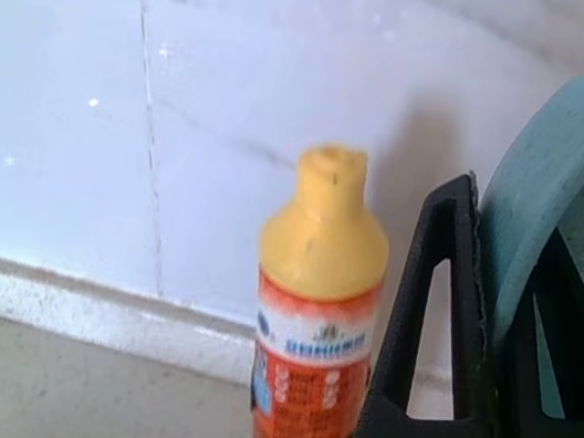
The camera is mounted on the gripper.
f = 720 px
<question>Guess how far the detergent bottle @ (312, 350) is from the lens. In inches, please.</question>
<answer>12.5 inches</answer>
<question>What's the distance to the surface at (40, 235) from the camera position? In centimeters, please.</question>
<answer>51.4 centimeters</answer>
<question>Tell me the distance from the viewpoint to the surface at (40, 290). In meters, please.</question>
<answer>0.525 meters</answer>
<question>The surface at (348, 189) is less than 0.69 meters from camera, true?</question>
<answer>yes</answer>
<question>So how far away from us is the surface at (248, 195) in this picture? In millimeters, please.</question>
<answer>447 millimeters</answer>
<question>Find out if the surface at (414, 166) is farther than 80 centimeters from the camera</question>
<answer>no</answer>
